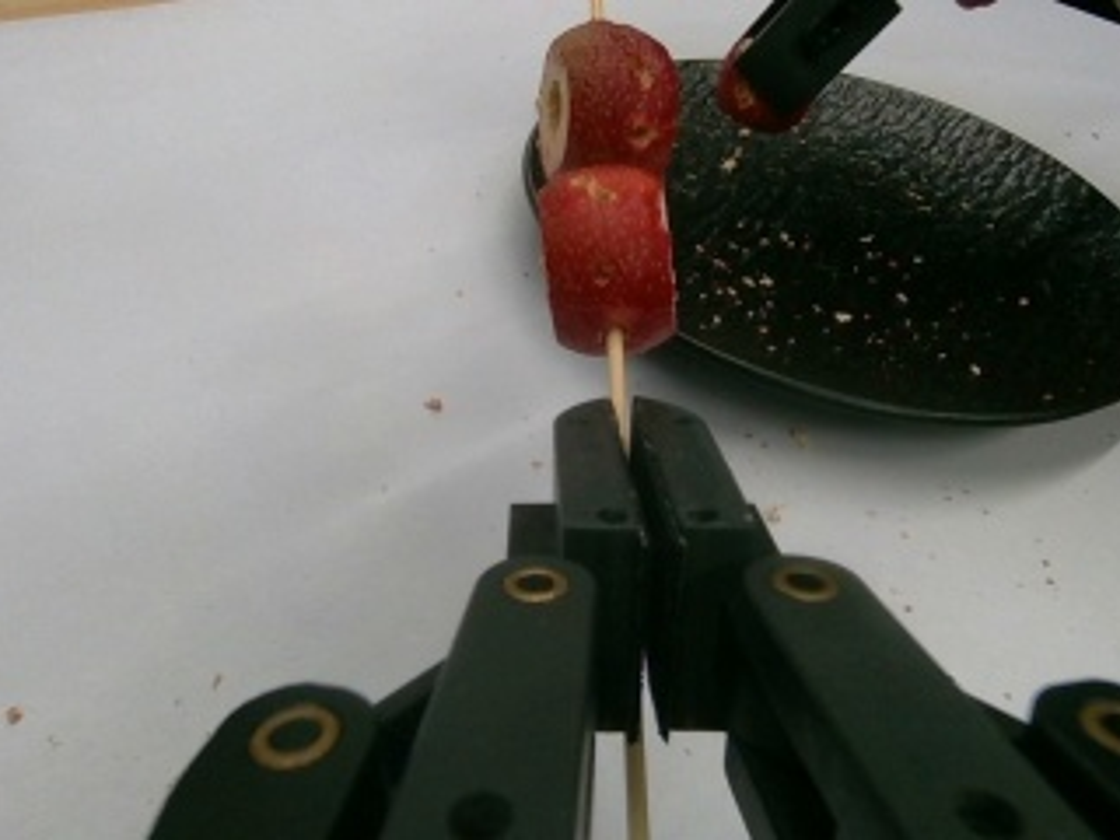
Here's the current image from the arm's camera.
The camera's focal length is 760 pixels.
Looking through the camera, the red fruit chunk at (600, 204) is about 10cm away.
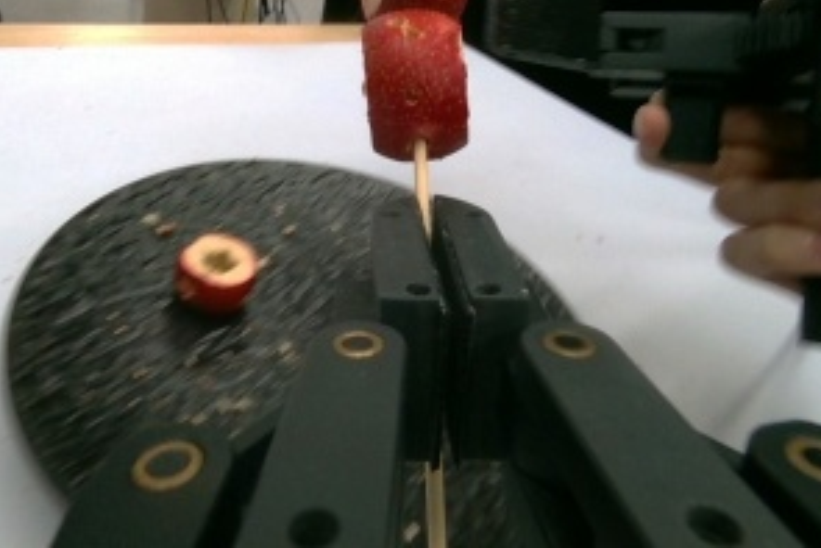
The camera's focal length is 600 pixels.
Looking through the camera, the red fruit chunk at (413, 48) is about 10cm away.
